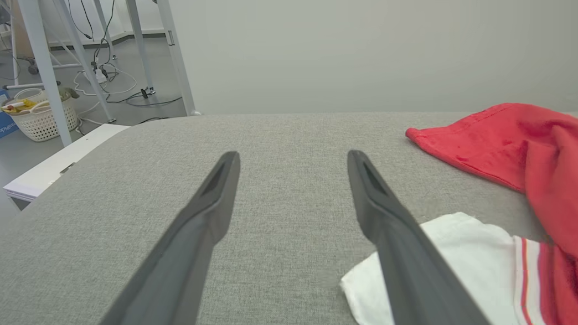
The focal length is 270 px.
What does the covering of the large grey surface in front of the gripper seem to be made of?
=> Woven fabric
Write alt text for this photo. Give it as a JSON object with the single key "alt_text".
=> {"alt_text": "View between two grey gripper fingers of a grey surface with red and white cloth on the right, and cables and a basket on the floor in the background"}
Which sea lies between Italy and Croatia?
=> The Adriatic Sea
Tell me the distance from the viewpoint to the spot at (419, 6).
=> roughly 52.6 centimeters
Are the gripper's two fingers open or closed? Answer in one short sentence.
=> The two fingers are open, with a wide gap between them.
